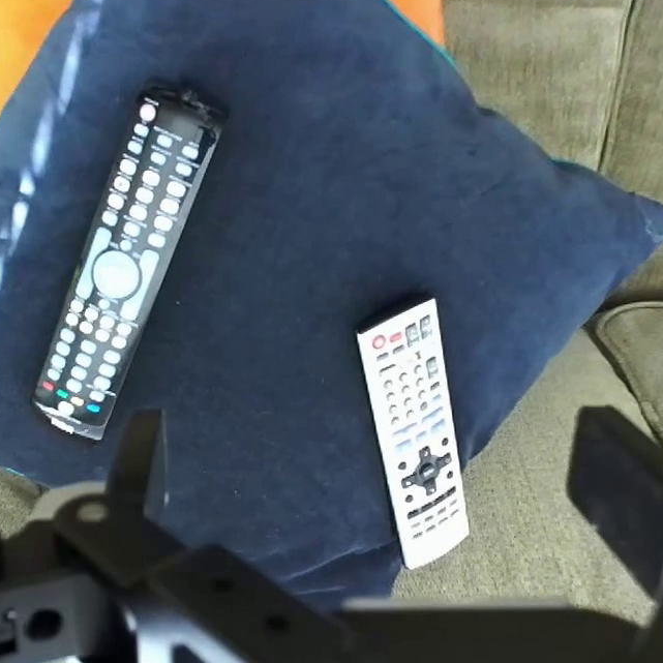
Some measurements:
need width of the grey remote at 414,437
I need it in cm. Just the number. 5.0
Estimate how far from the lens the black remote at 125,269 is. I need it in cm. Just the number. 40.5
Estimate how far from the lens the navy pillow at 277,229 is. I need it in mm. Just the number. 422
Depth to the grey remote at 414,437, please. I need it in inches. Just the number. 18.3
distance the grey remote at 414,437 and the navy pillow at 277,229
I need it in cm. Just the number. 15.5
